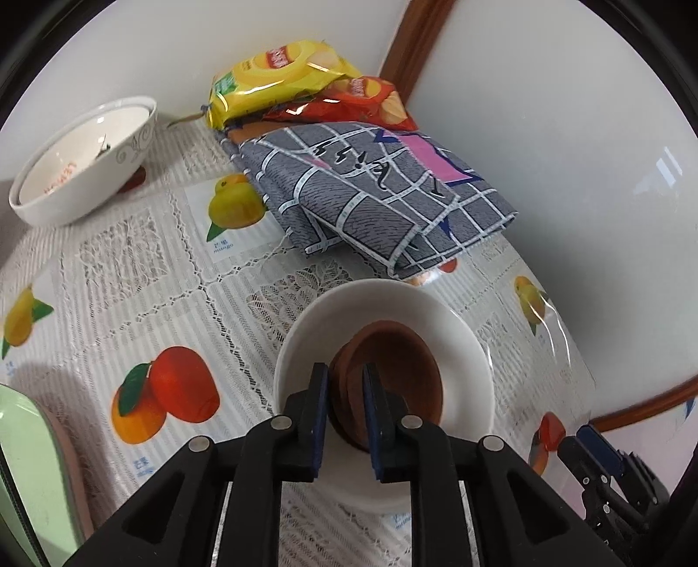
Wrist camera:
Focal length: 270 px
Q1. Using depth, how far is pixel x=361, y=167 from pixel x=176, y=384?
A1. 23.7 cm.

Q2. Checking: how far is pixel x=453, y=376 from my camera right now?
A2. 15.0 cm.

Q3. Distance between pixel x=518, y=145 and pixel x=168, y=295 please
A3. 51.8 cm.

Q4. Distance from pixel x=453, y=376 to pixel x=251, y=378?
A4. 12.5 cm.

